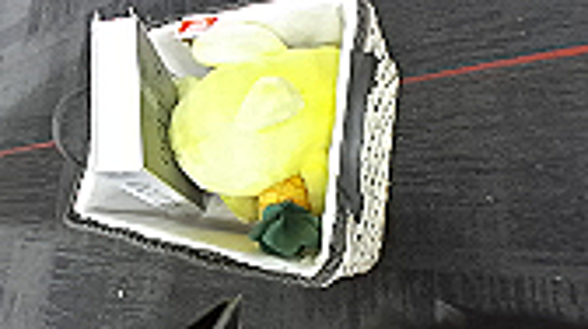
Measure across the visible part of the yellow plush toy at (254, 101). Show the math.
True size ≈ 23.7 cm
Edge pixels: (241, 217), (263, 30)
Size in pixels = √((263 − 241)² + (217 − 30)²) = 188 px
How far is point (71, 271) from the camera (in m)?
0.666
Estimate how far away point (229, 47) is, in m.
0.346
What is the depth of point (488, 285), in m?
0.335
